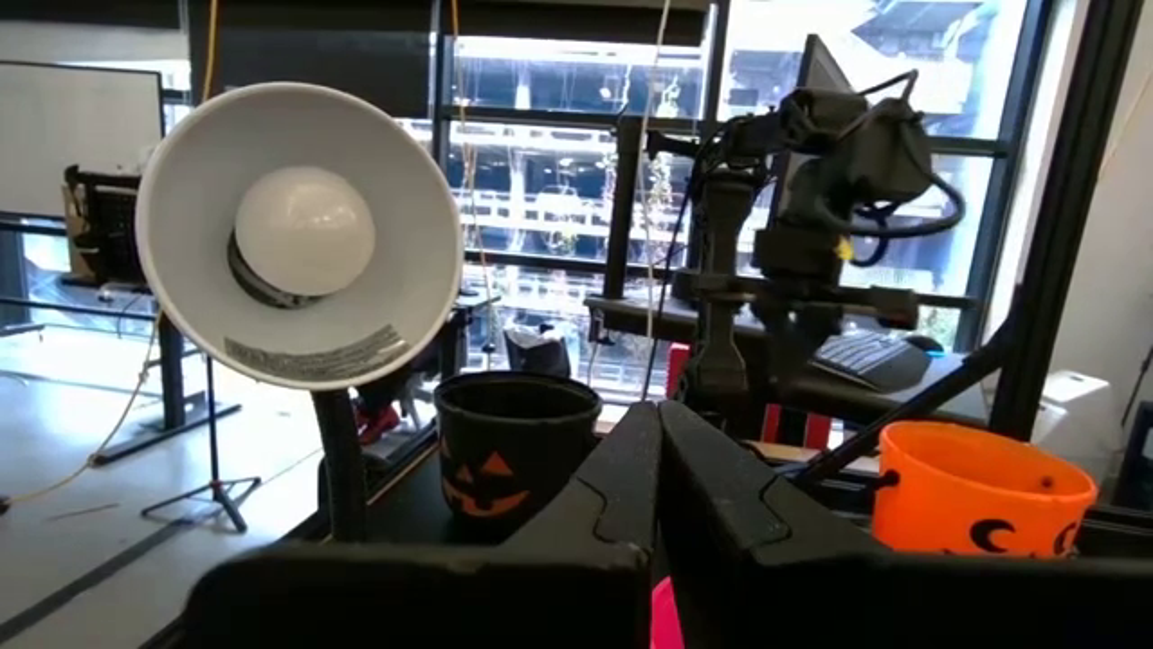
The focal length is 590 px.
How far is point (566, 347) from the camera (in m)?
3.435
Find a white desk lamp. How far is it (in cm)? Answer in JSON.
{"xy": [296, 235], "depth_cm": 25.6}
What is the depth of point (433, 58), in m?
3.167
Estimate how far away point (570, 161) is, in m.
3.261
